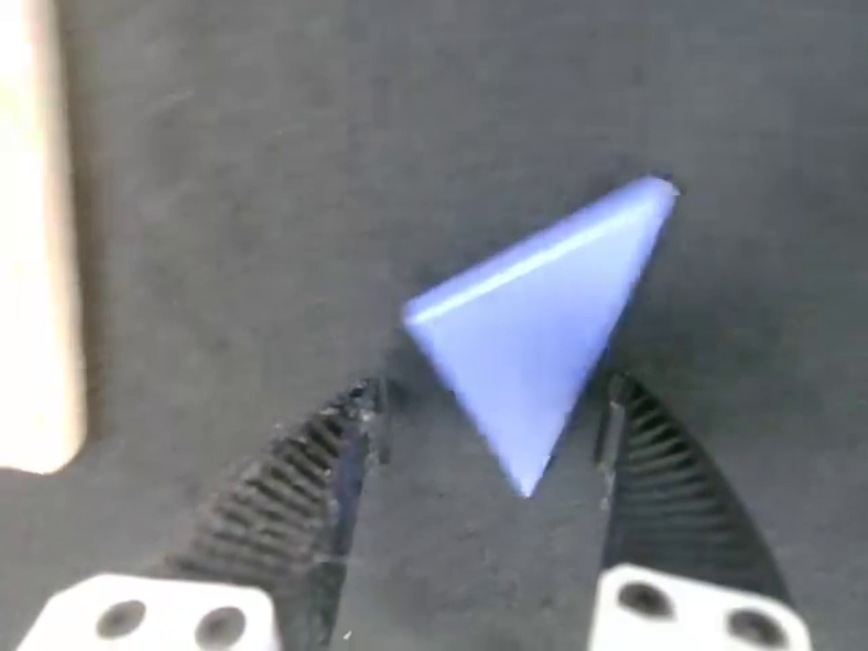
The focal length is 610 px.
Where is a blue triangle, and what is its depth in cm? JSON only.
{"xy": [513, 331], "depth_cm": 10.9}
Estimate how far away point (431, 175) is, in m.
0.106
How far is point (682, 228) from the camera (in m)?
0.109
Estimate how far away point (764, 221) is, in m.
0.108
